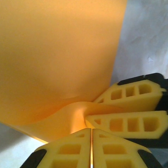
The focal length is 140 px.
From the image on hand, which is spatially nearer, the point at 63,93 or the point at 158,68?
the point at 63,93

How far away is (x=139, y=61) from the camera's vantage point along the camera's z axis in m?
0.16

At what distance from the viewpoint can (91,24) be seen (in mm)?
100

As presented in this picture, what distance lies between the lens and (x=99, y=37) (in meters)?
0.11

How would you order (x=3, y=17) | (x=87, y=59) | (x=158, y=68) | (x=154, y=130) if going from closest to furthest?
(x=3, y=17) < (x=154, y=130) < (x=87, y=59) < (x=158, y=68)

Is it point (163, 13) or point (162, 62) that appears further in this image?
point (162, 62)

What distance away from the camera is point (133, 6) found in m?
0.12

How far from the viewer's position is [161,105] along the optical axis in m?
0.11

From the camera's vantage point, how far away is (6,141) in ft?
0.28

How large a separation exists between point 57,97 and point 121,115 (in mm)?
49

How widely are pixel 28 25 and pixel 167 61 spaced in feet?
0.74

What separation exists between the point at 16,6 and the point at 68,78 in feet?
0.17

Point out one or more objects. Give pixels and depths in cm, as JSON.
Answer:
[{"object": "sheet", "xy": [51, 52], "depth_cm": 8.7}]

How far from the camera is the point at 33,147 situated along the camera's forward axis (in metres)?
0.10

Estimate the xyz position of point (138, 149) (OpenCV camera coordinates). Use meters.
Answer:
(0.026, 0.031, 0.063)

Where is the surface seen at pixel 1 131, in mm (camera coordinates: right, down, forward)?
(-48, 28, 82)

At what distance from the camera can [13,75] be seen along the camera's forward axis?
77 millimetres
